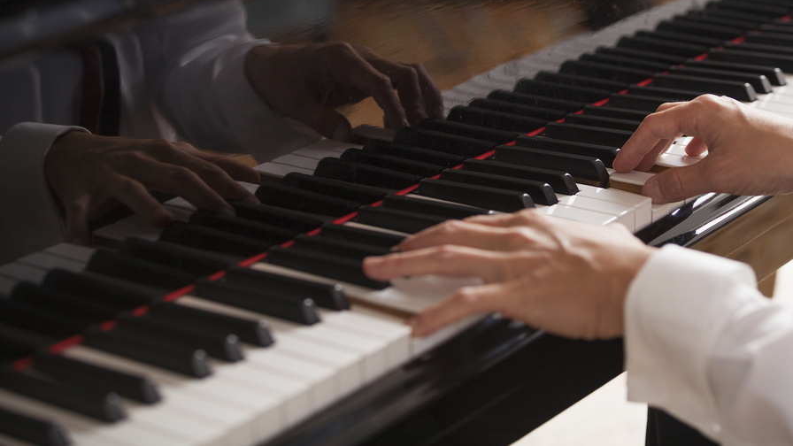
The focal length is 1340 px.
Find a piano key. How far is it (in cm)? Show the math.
Pixel: (258, 300)
Opposite edges: (196, 285), (318, 316)
Size in pixels = √((318 - 196)² + (316 - 285)²) = 126 px
Actual size ≈ 7.1 cm
Depth = focal length × actual size / size in pixels = 1340 × 7.1 / 126 = 75.5 cm
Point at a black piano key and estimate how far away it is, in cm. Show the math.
Pixel: (183, 336)
Opposite edges: (117, 319), (242, 352)
Size in pixels = √((242 - 117)² + (352 - 319)²) = 129 px
Actual size ≈ 7.0 cm
Depth = focal length × actual size / size in pixels = 1340 × 7.0 / 129 = 72.7 cm
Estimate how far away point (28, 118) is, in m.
0.718
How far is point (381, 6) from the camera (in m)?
0.860
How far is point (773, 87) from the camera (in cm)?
112.7
